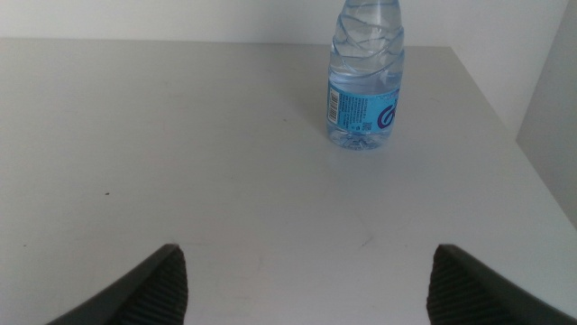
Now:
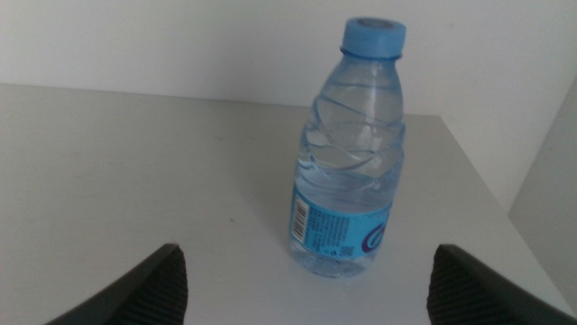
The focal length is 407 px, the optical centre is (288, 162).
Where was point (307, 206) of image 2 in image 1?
[338, 93]
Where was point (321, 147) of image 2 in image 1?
[346, 49]
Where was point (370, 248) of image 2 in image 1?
[384, 125]
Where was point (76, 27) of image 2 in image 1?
out of view
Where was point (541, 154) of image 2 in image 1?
[543, 75]
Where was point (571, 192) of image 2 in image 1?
[565, 103]
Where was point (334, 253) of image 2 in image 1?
[358, 128]
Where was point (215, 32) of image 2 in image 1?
out of view
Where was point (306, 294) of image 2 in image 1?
[340, 160]
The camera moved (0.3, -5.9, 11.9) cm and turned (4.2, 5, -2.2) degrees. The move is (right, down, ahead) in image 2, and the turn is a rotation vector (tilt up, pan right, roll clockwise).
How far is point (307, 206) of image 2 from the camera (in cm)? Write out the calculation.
Same point in image 1: (338, 93)
Lens distortion: small
With the camera's turn undone = (338, 93) rotated by (-4.2, -5, 2.2) degrees = (304, 125)
Disparity in y = 125 - 206 = -81 px
Pixels from centre = 125 - 162 = -37 px
Depth = (focal length × move down - pixels from centre × move ahead) / disparity = (407 × (-5.9) - (-37) × 11.9) / (-81) = (-2401.3 - (-440.3)) / (-81) = -1961 / (-81) = 24.2 cm
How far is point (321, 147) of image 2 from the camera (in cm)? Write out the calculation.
Same point in image 1: (346, 49)
Lens distortion: small
With the camera's turn undone = (346, 49) rotated by (-4.2, -5, 2.2) degrees = (313, 83)
Disparity in y = 83 - 147 = -64 px
Pixels from centre = 83 - 162 = -79 px
Depth = (focal length × move down - pixels from centre × move ahead) / disparity = (407 × (-5.9) - (-79) × 11.9) / (-64) = (-2401.3 - (-940.1)) / (-64) = -1461.2 / (-64) = 22.8 cm
